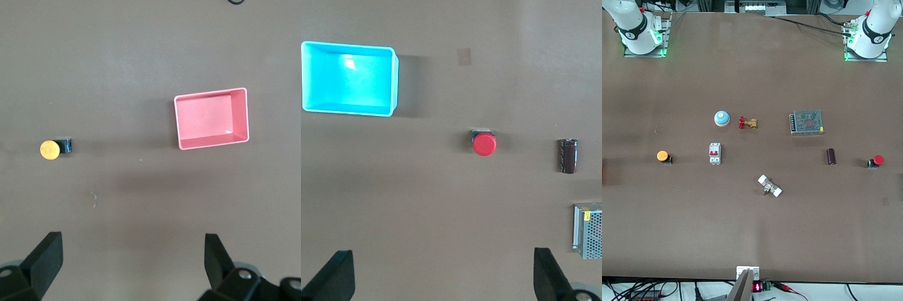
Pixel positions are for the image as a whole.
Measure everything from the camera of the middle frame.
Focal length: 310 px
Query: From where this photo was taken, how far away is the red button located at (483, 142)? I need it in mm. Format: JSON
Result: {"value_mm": 499}
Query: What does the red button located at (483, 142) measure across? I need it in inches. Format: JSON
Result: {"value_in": 1.5}
